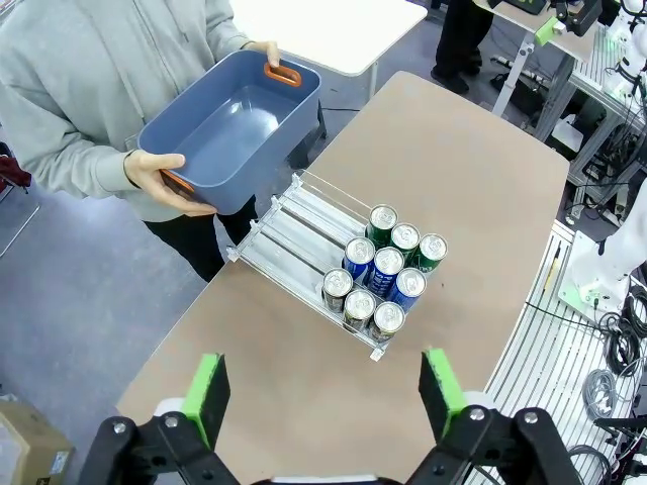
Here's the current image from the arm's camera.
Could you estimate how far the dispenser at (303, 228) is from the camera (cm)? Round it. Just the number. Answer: 79
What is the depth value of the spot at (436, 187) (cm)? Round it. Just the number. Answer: 84
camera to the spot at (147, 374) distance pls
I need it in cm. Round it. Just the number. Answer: 66
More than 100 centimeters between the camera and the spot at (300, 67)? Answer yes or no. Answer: No
